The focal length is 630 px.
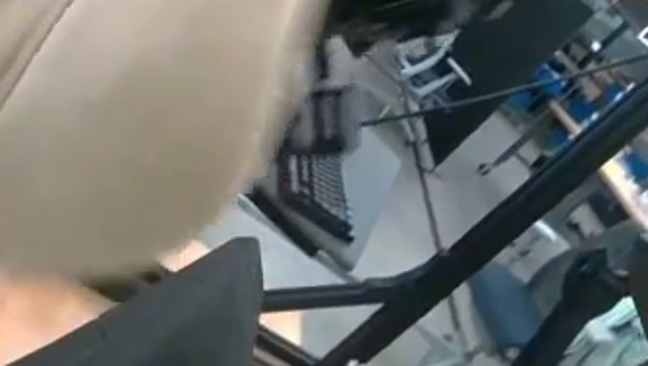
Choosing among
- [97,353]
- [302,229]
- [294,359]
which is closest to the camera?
[97,353]

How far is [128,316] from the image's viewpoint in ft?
0.261

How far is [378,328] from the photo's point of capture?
0.786 m

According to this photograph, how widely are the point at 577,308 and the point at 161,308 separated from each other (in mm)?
808

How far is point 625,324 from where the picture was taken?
7.671 feet

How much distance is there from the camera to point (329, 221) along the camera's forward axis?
3.481 ft

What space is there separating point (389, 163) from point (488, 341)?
1.276m

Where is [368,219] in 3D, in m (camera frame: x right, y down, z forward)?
(0.085, 0.067, 1.169)

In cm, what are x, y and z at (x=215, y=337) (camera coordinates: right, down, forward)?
(-1.4, 2.1, 8.8)

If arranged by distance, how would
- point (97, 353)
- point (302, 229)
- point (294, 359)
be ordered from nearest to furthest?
point (97, 353)
point (294, 359)
point (302, 229)

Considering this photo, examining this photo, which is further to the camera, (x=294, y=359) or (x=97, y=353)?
(x=294, y=359)

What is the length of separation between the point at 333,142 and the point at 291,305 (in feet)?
1.555

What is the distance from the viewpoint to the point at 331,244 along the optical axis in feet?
3.495

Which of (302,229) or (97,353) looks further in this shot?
(302,229)

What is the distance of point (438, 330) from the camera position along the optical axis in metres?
3.055

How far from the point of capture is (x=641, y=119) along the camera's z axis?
0.633m

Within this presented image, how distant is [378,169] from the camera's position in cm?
142.2

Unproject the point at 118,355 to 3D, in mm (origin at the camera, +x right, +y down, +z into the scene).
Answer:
(-22, 18, 70)

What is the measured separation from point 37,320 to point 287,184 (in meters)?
0.462

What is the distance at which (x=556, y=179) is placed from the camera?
67.6cm

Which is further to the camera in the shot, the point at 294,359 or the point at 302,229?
the point at 302,229

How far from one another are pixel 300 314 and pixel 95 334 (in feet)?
2.966
